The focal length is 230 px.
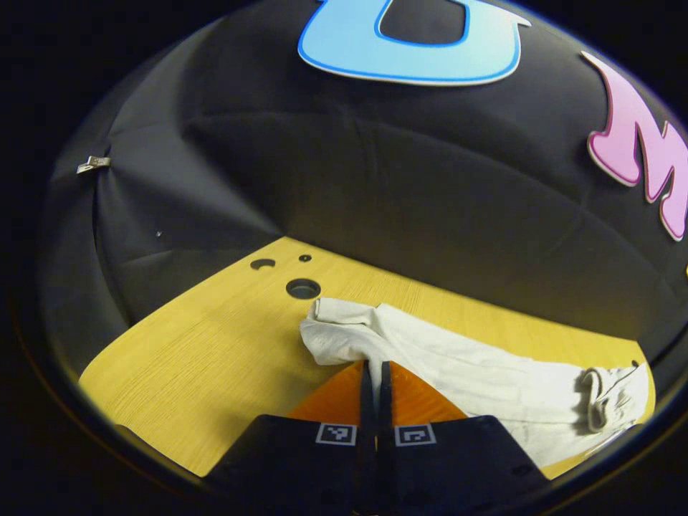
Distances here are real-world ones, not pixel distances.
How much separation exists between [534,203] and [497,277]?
154 millimetres

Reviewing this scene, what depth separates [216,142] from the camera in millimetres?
336

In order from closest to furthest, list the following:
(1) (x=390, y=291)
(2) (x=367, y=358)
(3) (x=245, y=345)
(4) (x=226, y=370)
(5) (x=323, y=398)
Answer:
(5) (x=323, y=398)
(2) (x=367, y=358)
(4) (x=226, y=370)
(3) (x=245, y=345)
(1) (x=390, y=291)

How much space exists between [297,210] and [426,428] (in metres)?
0.394

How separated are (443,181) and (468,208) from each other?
5.1 cm

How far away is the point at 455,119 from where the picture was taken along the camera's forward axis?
0.614 ft

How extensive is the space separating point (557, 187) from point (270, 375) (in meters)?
0.406

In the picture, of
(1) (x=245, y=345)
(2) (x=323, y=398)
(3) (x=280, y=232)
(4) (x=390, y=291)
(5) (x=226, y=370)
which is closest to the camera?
(2) (x=323, y=398)

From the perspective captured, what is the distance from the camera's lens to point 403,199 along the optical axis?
29.2 centimetres

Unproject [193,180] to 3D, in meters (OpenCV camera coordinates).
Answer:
(-0.324, -0.182, 0.380)

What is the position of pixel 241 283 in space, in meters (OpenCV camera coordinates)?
(-0.162, 0.044, 0.335)

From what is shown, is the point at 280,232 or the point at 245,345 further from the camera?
the point at 280,232

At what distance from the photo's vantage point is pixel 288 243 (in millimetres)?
473

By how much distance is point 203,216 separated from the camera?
42.8 centimetres

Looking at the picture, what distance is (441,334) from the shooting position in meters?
0.271

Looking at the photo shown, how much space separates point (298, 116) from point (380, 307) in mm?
331

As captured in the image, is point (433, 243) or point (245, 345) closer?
point (245, 345)

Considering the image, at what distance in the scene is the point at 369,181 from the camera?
294mm

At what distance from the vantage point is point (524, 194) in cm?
20.3

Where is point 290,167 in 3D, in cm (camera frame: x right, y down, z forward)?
(-8.8, -16.0, 32.9)

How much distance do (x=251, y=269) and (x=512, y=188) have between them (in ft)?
1.351

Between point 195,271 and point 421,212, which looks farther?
point 195,271

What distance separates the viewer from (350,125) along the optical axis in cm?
24.5
